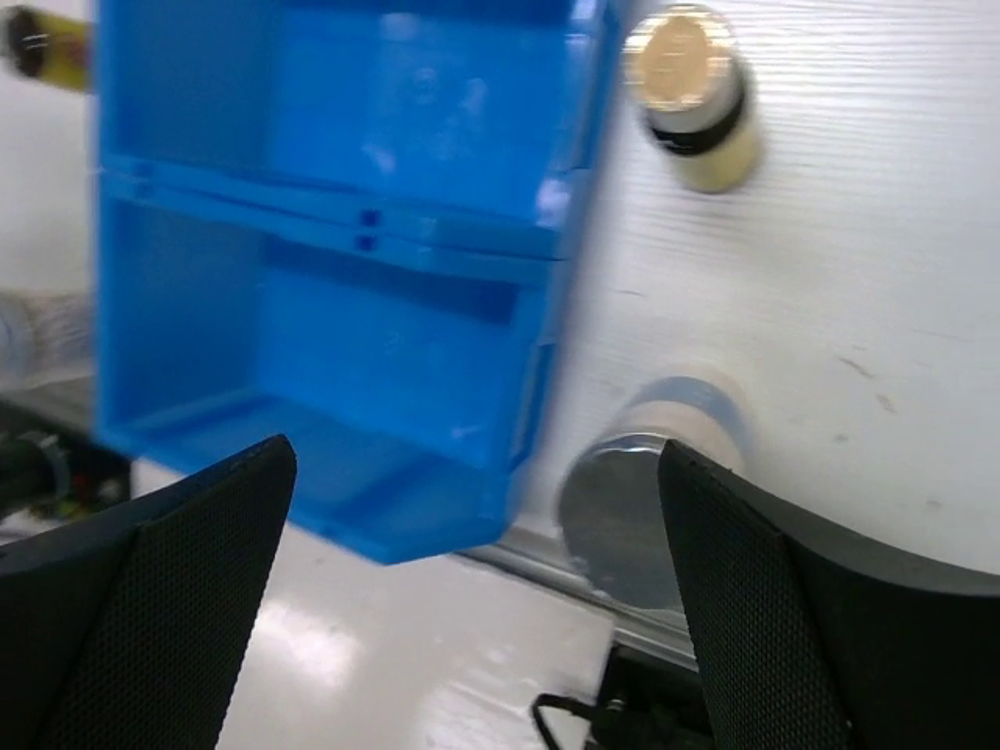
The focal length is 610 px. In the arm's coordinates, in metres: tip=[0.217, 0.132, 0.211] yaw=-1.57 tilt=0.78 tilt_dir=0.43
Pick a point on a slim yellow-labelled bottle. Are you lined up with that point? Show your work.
Slim yellow-labelled bottle: at (47, 46)
Going straight down, the gripper lands at: (632, 350)
Offset right in the picture: about -0.301 m
Offset up in the picture: about 0.158 m
Picture right, in the arm's axes = (cos(yaw), sin(yaw)) = (cos(-1.57), sin(-1.57)) = (0.001, -1.000)
Picture up, in the arm's axes = (-sin(yaw), cos(yaw)) = (1.000, 0.001)
Move = offset right * picture right + offset up * picture up = -0.301 * (0.001, -1.000) + 0.158 * (1.000, 0.001) = (0.158, 0.301) m
Goal = tip + move = (0.217, 0.132) + (0.158, 0.301) = (0.375, 0.433) m
Distance to move = sqrt(0.158^2 + 0.301^2) = 0.340 m
Lined up (within 0.02 m)? 0.340 >= 0.02, so no
